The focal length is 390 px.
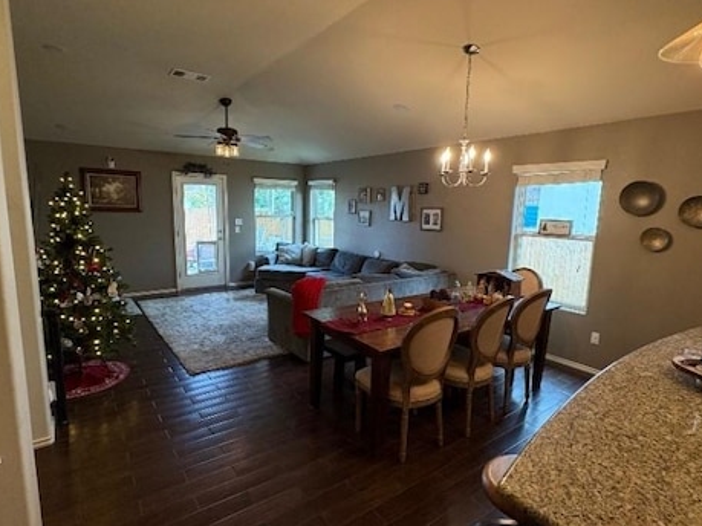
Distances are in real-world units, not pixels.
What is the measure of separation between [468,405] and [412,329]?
88 centimetres

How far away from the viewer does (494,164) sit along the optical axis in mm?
4696

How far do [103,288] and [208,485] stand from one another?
2.18m

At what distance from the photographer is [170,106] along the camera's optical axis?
194 inches

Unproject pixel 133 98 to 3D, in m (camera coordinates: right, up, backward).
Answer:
(-2.57, 1.95, -4.65)

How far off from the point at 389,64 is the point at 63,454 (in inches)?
155

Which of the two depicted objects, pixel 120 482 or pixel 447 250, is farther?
pixel 447 250

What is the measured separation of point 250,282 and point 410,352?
599 centimetres

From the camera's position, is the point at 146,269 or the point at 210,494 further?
the point at 146,269

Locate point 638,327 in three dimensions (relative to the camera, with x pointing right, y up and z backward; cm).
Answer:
(272, -61, -363)

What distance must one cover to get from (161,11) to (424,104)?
2.61m

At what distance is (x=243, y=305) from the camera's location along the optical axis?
6324mm

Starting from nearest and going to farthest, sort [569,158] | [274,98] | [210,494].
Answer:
[210,494] < [569,158] < [274,98]

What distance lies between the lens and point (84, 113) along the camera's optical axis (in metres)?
5.04

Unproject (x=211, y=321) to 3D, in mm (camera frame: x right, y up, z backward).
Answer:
(-1914, -813, -5384)

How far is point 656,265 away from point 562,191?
1161 mm

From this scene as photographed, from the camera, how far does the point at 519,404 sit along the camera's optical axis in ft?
11.0

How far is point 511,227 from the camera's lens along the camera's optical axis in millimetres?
4545

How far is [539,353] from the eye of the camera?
11.7 ft

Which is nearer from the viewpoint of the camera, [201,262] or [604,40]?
[604,40]

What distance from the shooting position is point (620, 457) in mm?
1065

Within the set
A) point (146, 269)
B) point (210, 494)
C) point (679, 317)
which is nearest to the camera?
point (210, 494)

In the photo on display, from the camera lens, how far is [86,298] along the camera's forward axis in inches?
135
